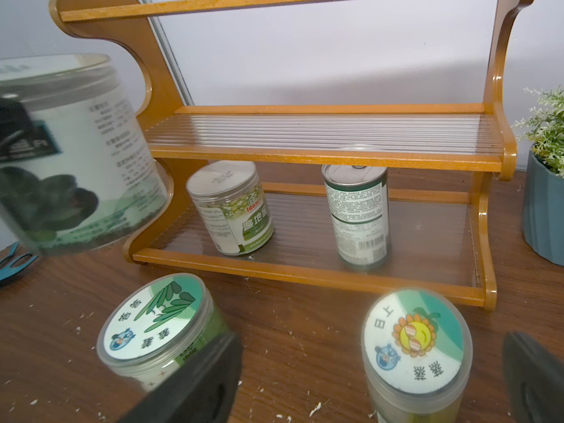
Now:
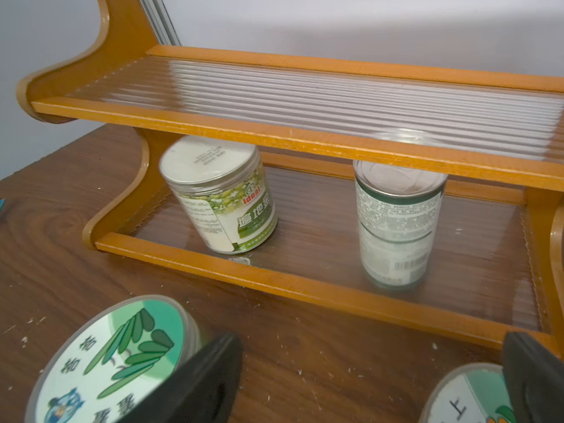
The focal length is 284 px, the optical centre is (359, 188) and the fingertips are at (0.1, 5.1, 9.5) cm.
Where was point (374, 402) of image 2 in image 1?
[346, 347]
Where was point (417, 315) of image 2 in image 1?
[379, 283]
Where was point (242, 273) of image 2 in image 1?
[246, 266]
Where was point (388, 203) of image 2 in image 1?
[344, 191]
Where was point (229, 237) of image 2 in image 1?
[236, 239]
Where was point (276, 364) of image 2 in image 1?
[272, 328]
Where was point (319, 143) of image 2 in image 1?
[296, 155]
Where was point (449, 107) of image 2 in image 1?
[389, 129]
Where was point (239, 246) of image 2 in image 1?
[244, 248]
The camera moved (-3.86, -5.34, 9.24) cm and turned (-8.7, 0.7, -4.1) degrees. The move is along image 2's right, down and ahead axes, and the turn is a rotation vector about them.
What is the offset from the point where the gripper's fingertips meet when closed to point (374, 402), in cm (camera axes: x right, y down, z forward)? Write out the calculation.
Same point in image 1: (346, 347)
Lens distortion: small
Without the rotation = (346, 347) rotated by (8.7, -0.7, 4.1) degrees = (334, 293)
Disparity in y = 293 - 402 = -109 px
Pixels from centre = 293 - 188 = 105 px
Depth = (focal length * move down - pixels from centre * move ahead) / disparity = (284 * (-5.34) - 105 * 9.24) / (-109) = (-1516.56 - 970.2) / (-109) = -2486.76 / (-109) = 22.8 cm
Right of the camera: about 1.1 cm
Down from the camera: about 16.0 cm
From the fingertips = (right, down, depth) - fingertips = (1.1, 16.0, 22.8) - (0.1, 5.1, 9.5) = (1.0, 10.9, 13.3) cm
Between the fingers? no
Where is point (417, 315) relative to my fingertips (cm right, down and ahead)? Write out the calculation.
Same point in image 1: (379, 283)
Lens distortion: small
Without the rotation = (379, 283) rotated by (8.7, -0.7, 4.1) degrees = (370, 238)
Disparity in y = 238 - 315 = -77 px
Pixels from centre = 238 - 188 = 50 px
Depth = (focal length * move down - pixels from centre * move ahead) / disparity = (284 * (-5.34) - 50 * 9.24) / (-77) = (-1516.56 - 462) / (-77) = -1978.56 / (-77) = 25.7 cm
Right of the camera: about 5.2 cm
Down from the camera: about 10.8 cm
From the fingertips = (right, down, depth) - fingertips = (5.2, 10.8, 25.7) - (0.1, 5.1, 9.5) = (5.1, 5.7, 16.2) cm
Between the fingers? no
